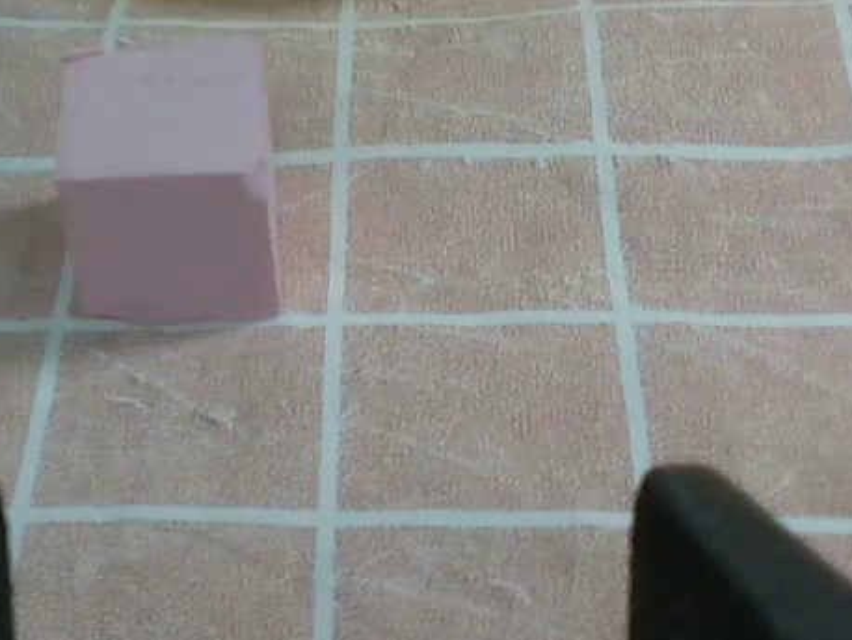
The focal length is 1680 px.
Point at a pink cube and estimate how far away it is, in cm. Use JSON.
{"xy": [168, 188], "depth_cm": 26.9}
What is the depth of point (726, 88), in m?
0.321
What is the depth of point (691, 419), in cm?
26.6
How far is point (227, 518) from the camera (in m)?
0.260
